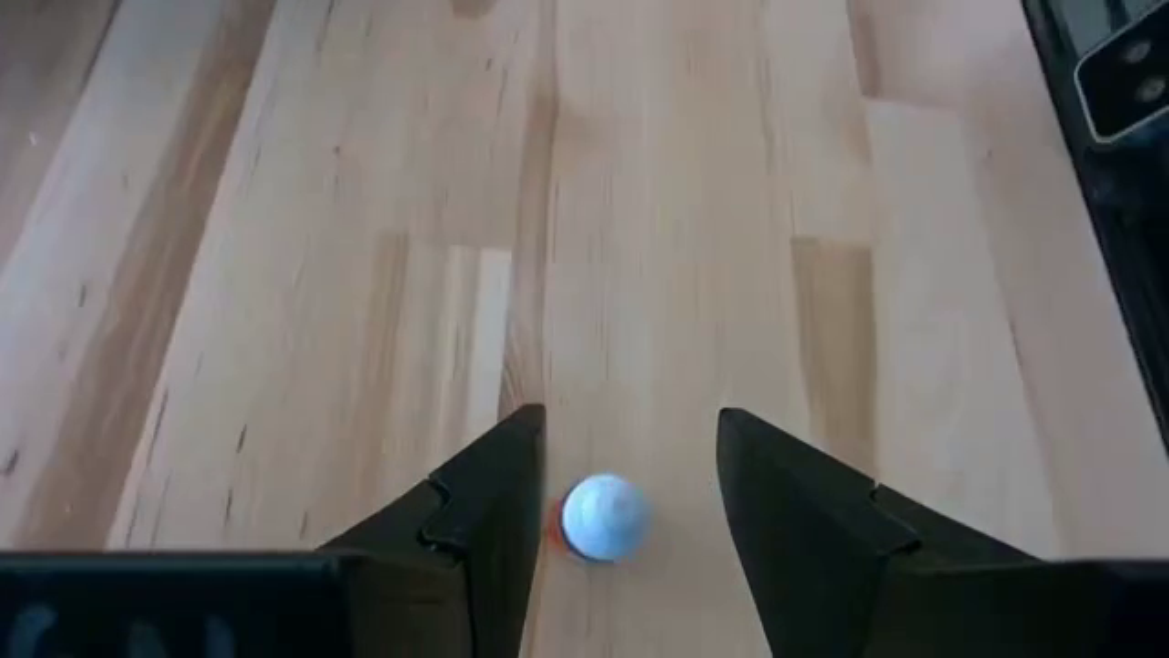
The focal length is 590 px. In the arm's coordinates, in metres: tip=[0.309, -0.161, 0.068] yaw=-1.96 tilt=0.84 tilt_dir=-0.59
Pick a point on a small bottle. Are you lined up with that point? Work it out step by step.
Small bottle: pixel (603, 514)
Where the gripper would land if lowered vertically: (612, 466)
Gap right in the image ≈ -0.003 m
Gap up in the image ≈ -0.010 m
Image right, in the arm's axes = (cos(yaw), sin(yaw)) = (cos(-1.96), sin(-1.96)) = (-0.379, -0.925)
Image up, in the arm's axes = (-sin(yaw), cos(yaw)) = (0.925, -0.379)
Move = gap right × image right + gap up × image up = -0.003 × (-0.379, -0.925) + (-0.010) × (0.925, -0.379) = (-0.008, 0.007) m
New position = tip + move = (0.309, -0.161) + (-0.008, 0.007) = (0.301, -0.154) m
Distance to move = √((-0.008)² + 0.007²) = 0.011 m
Lined up (within 0.02 m)? 0.011 < 0.02, so yes
